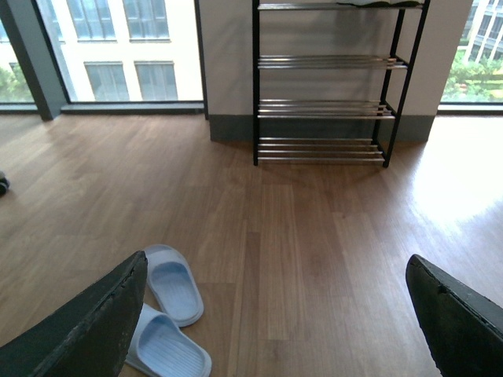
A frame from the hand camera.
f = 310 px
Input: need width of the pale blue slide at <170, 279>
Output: 9.1 cm
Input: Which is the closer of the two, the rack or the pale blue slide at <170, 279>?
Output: the pale blue slide
